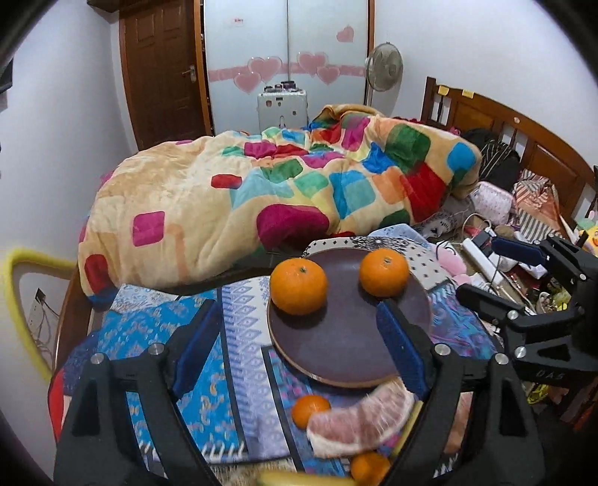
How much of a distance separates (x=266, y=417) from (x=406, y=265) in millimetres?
233

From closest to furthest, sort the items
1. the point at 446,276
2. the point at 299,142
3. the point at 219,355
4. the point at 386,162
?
1. the point at 219,355
2. the point at 446,276
3. the point at 386,162
4. the point at 299,142

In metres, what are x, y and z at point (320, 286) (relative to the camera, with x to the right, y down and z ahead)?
(0.022, 0.048, 0.243)

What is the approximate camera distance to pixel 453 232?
65.2 centimetres

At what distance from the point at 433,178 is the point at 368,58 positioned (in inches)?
51.01

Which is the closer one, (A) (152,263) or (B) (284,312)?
(B) (284,312)

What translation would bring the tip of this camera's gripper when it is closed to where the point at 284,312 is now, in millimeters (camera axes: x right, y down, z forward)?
(-18, 49, 129)

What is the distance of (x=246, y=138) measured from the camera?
90.6 cm

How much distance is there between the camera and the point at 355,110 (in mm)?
908

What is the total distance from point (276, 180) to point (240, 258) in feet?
0.848

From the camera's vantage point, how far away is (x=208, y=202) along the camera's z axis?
0.495m

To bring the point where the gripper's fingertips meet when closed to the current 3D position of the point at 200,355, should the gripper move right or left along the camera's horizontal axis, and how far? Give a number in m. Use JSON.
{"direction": "left", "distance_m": 0.041}

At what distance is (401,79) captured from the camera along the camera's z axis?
1397mm

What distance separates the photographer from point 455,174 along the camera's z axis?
50.9 cm

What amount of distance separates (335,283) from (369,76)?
163.2cm

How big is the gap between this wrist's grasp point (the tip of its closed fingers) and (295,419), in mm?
130

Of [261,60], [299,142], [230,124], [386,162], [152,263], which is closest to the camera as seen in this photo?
[152,263]

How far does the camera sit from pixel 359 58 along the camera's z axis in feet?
5.136

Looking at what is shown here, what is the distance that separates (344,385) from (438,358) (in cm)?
14.8

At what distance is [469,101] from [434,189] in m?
1.023

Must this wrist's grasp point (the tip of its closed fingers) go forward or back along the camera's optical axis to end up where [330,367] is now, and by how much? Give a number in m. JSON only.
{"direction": "forward", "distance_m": 0.076}

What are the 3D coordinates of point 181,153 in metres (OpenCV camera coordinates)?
(-0.440, -0.327, 0.730)

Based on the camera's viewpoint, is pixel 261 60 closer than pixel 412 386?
No

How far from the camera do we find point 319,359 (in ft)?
0.709

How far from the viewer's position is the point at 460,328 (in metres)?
0.229

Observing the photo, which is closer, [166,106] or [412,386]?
[412,386]

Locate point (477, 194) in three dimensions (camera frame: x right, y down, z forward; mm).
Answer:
(732, -192, 722)
